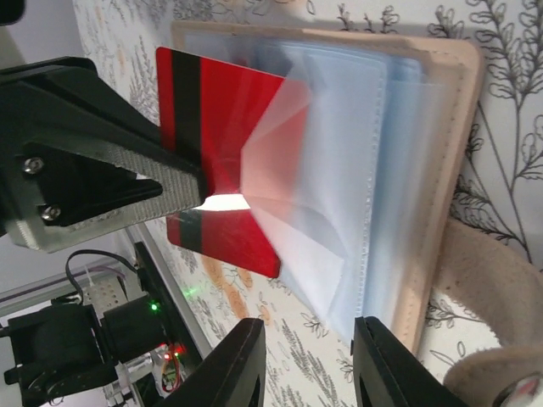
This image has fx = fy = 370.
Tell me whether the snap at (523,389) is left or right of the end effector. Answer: Going by the photo, right.
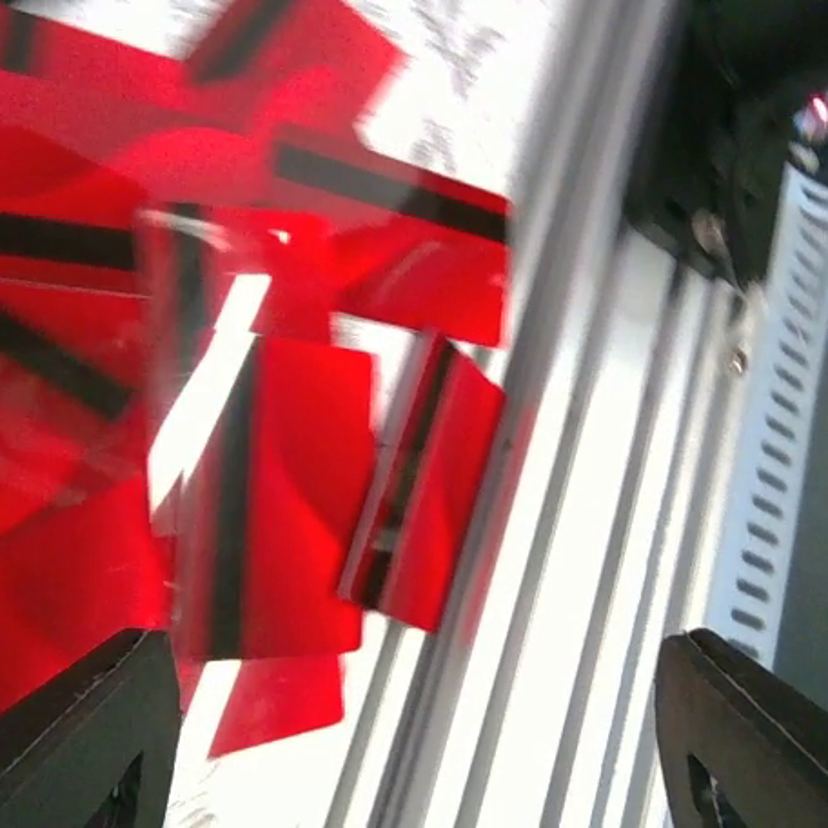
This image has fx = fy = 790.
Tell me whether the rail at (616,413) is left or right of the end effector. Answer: Going by the photo, right.
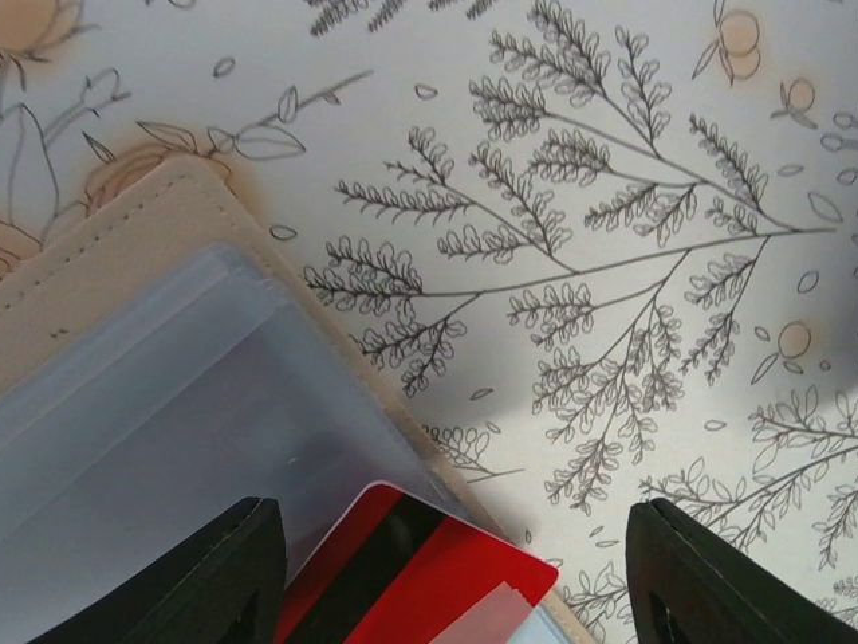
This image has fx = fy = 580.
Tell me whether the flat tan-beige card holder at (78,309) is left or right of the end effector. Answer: Going by the photo, left.
